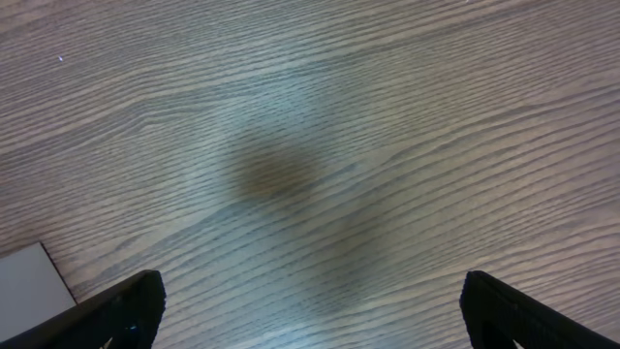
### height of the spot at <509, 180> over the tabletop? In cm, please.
0.0

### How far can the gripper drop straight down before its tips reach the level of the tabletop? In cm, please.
17.1

